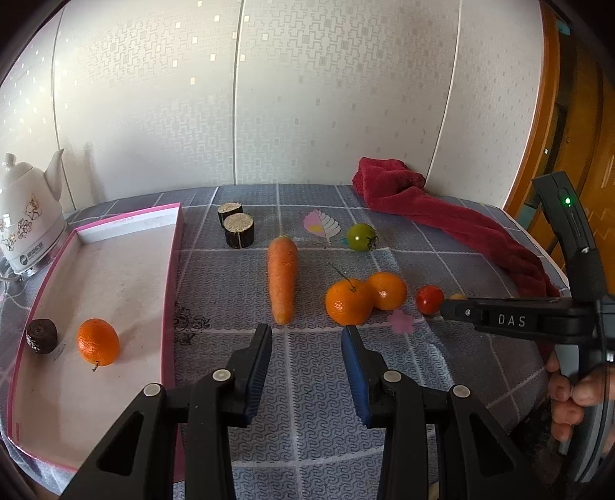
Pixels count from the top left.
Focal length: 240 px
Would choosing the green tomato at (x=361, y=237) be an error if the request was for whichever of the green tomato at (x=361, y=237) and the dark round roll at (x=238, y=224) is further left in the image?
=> yes
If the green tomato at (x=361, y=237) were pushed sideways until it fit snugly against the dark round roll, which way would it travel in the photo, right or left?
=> left
